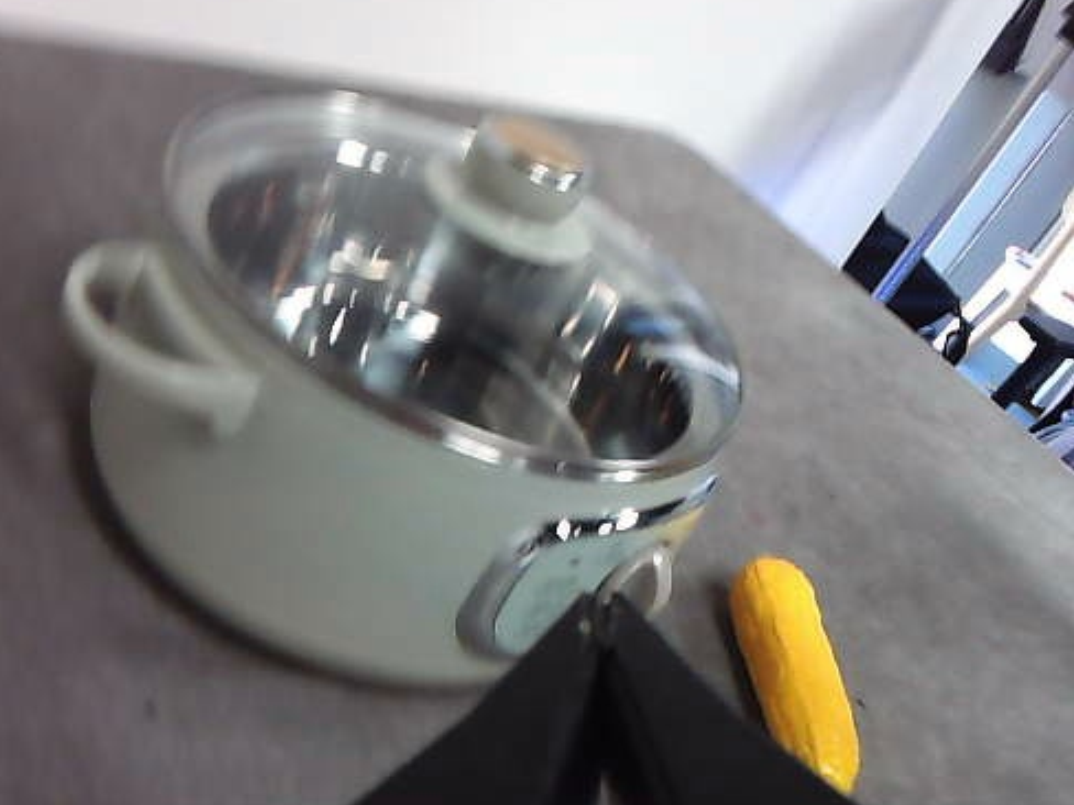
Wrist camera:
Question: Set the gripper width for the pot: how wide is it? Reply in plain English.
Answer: Measured across, the pot comes to 22.3 cm.

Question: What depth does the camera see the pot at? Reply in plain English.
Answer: The pot has a depth from the camera of 30.0 cm.

